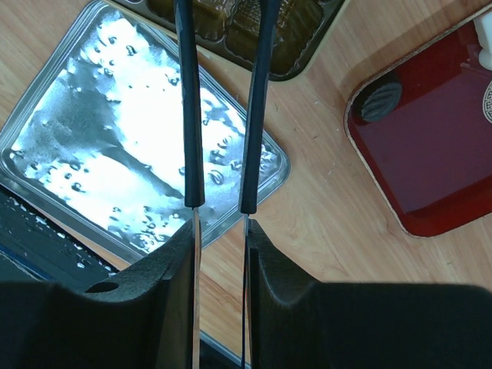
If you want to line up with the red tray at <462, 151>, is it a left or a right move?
Right, as far as I can tell.
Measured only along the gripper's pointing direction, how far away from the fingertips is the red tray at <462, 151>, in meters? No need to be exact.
That'd be 0.11 m.
